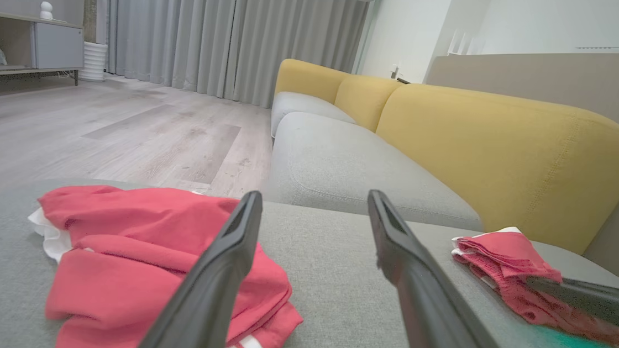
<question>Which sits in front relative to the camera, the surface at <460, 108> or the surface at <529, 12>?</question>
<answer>surface at <460, 108></answer>
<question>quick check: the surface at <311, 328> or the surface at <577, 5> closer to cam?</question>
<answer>surface at <311, 328></answer>
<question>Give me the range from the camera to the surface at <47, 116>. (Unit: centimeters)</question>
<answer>150</answer>
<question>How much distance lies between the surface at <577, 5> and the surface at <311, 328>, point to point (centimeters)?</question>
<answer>179</answer>
